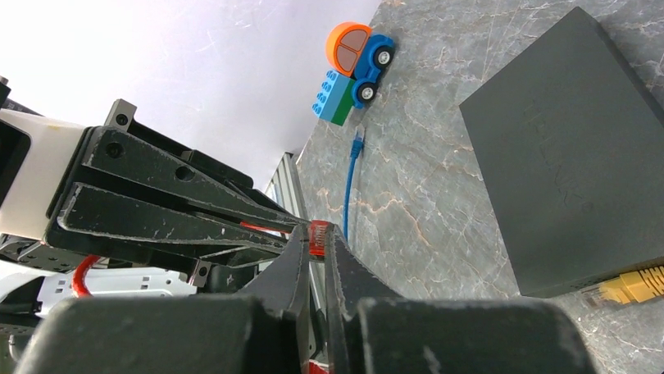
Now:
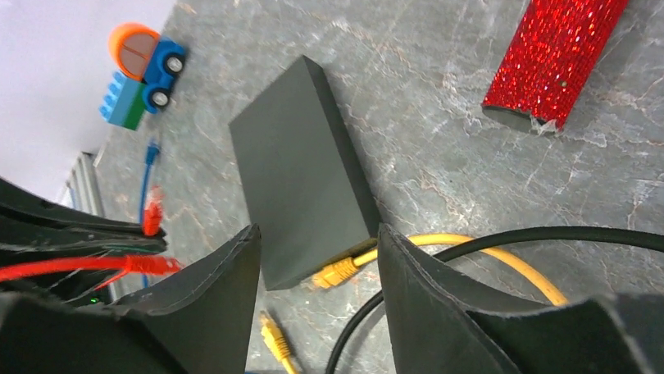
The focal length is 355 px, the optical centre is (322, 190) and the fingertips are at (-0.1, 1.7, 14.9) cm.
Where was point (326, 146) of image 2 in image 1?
[629, 113]
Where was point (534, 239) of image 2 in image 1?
out of view
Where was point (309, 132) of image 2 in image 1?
[593, 99]
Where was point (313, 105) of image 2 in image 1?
[600, 64]
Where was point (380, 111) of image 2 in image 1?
out of view
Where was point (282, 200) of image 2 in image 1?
[547, 185]
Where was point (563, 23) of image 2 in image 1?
out of view
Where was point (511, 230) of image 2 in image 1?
out of view
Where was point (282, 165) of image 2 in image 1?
[545, 143]
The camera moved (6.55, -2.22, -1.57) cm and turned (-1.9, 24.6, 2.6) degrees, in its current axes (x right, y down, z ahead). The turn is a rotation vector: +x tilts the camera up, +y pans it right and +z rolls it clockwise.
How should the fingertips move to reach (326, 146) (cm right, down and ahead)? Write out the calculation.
Same point in image 1: (629, 113)
Lens distortion: small
Without the rotation = (629, 113) rotated by (1.9, -24.6, -2.6) degrees = (424, 110)
Shift in x = 424 - 326 = 98 px
Pixels from centre = 424 - 322 = 102 px
Depth = (focal length * move right - pixels from centre * move ahead) / shift = (355 * 6.55 - 102 * (-1.57)) / 98 = (2325.25 - (-160.14)) / 98 = 2485.39 / 98 = 25.4 cm
Right of the camera = (x - centre x) * depth / focal length = (326 - 322) * 25.4 / 355 = 0.3 cm
Down from the camera = (y - centre y) * depth / focal length = (146 - 190) * 25.4 / 355 = -3.1 cm
Offset = (right, down, depth) - fingertips = (0.3, -3.1, 25.4) - (-0.1, 1.7, 14.9) = (0.4, -4.8, 10.5) cm
Would the fingertips close on that exact spot? no
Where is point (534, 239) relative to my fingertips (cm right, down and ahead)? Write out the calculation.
Same point in image 1: out of view, so can't triangulate
Estimated depth ≈ 17.4 cm
Right of the camera = (x - centre x) * depth / focal length = (534 - 322) * 17.4 / 355 = 10.4 cm
Down from the camera = (y - centre y) * depth / focal length = (239 - 190) * 17.4 / 355 = 2.4 cm
Offset = (right, down, depth) - fingertips = (10.4, 2.4, 17.4) - (-0.1, 1.7, 14.9) = (10.5, 0.7, 2.5) cm
Would the fingertips close on that exact spot? no
